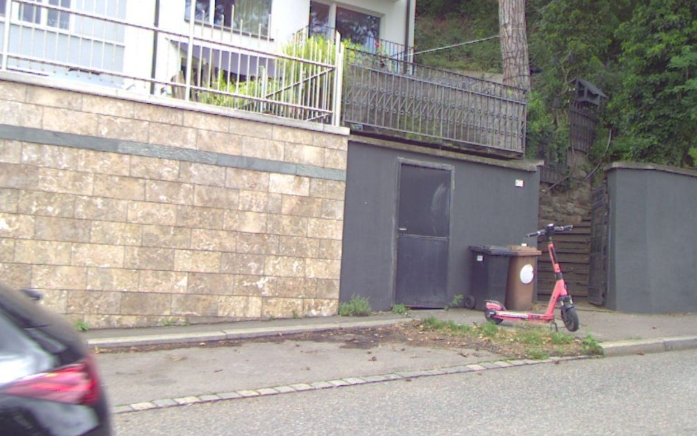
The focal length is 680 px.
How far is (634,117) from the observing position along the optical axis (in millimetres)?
13199

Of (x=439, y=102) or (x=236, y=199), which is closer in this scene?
(x=236, y=199)

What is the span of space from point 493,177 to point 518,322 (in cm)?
279

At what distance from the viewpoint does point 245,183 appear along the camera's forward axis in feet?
27.5

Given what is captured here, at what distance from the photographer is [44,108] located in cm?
702

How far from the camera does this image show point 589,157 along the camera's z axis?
15834 millimetres

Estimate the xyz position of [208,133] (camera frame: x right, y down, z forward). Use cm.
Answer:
(-171, -99, 810)

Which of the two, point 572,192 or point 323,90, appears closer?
point 323,90

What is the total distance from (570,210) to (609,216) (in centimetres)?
414

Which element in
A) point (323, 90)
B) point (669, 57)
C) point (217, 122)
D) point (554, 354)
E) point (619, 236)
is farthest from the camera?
point (669, 57)

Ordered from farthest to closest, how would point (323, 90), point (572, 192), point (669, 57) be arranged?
point (572, 192) → point (669, 57) → point (323, 90)

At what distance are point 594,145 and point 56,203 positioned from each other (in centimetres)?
1232

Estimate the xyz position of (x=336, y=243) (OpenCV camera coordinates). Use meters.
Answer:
(-0.18, 0.34, 9.15)

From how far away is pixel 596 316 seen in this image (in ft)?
31.5

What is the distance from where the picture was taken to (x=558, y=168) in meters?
15.0

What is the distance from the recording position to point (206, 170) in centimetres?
810

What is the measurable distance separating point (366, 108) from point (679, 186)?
535 centimetres

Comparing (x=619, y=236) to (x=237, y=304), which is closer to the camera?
(x=237, y=304)

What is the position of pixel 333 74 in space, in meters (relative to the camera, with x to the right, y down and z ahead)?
(-0.23, -1.83, 9.06)

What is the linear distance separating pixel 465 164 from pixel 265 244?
3614 millimetres

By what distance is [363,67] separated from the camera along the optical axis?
9.74 m

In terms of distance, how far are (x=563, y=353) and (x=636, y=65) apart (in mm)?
7230

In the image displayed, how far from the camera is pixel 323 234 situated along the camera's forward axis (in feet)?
29.6
